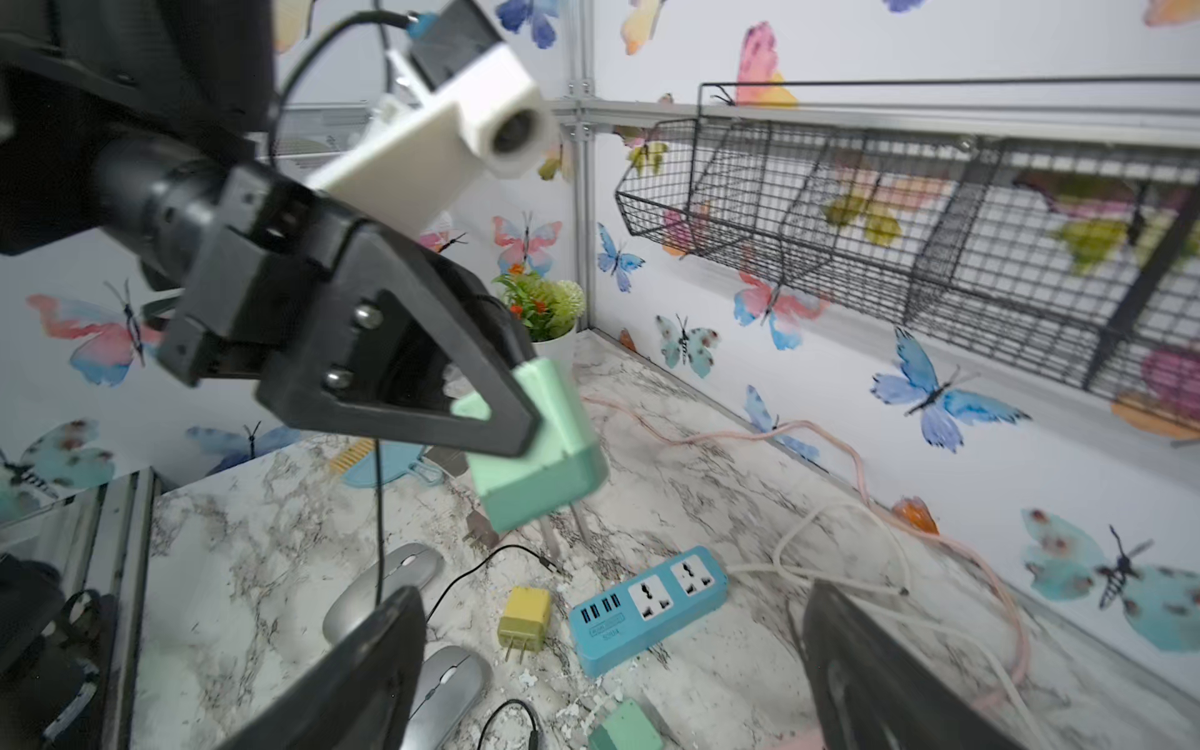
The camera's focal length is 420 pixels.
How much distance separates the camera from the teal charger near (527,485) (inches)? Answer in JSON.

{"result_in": 5.1}

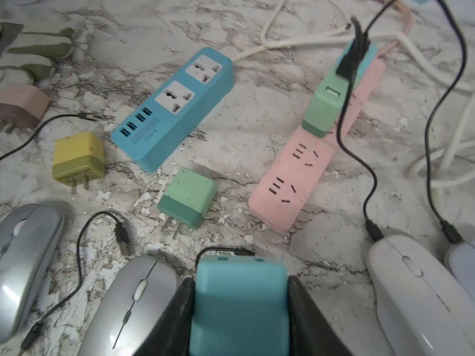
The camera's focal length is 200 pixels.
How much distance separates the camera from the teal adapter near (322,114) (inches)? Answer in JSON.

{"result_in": 6.9}

